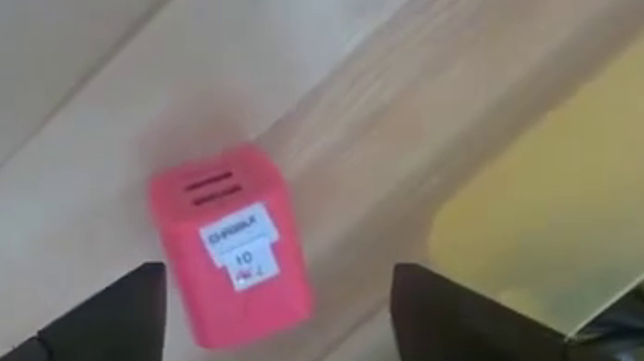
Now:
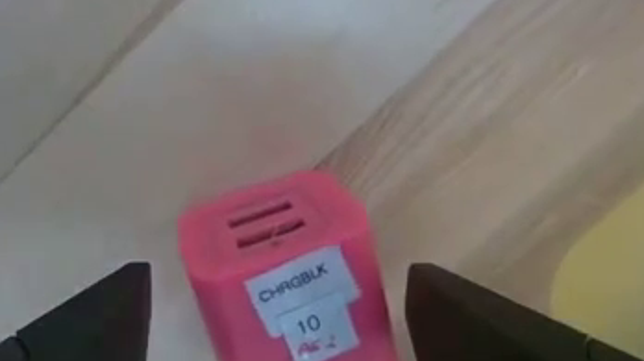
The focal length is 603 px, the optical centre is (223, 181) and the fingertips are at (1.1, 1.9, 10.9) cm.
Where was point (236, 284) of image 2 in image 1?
[192, 231]
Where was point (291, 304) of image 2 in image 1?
[231, 244]
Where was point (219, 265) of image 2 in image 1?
[179, 218]
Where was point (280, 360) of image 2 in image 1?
[223, 284]
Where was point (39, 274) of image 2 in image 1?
[39, 226]
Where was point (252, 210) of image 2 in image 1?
[203, 177]
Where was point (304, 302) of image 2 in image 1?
[241, 243]
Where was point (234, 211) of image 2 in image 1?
[189, 179]
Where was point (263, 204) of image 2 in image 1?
[211, 173]
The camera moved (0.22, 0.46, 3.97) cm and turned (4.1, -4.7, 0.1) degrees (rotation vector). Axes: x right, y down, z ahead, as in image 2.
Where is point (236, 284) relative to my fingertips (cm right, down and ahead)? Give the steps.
Same point in image 1: (192, 231)
Lens distortion: small
With the camera's turn undone = (192, 231) rotated by (-4.1, 4.7, -0.1) degrees = (242, 275)
Shift in y = 275 − 284 = -9 px, too small to triangulate
Depth ≈ 9.7 cm
Right of the camera = (x − centre x) × depth ÷ focal length = (236 − 223) × 9.7 ÷ 603 = 0.2 cm
Down from the camera = (y − centre y) × depth ÷ focal length = (284 − 181) × 9.7 ÷ 603 = 1.7 cm
Offset = (right, down, depth) − fingertips = (0.2, 1.7, 9.7) − (1.1, 1.9, 10.9) = (-0.9, -0.2, -1.2) cm
Between the fingers? yes
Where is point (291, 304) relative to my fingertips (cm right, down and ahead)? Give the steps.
Same point in image 1: (231, 244)
Lens distortion: small
With the camera's turn undone = (231, 244) rotated by (-4.1, 4.7, -0.1) degrees = (281, 288)
Shift in y = 288 − 304 = -16 px
Pixels from centre = 288 − 181 = 107 px
Depth = (focal length × move down − pixels from centre × move ahead) ÷ shift = (603 × 0.46 − 107 × 3.97) ÷ (-16) = (277.38 − 424.79) ÷ (-16) = -147.41 ÷ (-16) = 9.2 cm
Right of the camera = (x − centre x) × depth ÷ focal length = (291 − 223) × 9.2 ÷ 603 = 1.0 cm
Down from the camera = (y − centre y) × depth ÷ focal length = (304 − 181) × 9.2 ÷ 603 = 1.9 cm
Offset = (right, down, depth) − fingertips = (1.0, 1.9, 9.2) − (1.1, 1.9, 10.9) = (-0.1, 0.0, -1.7) cm
Between the fingers? yes
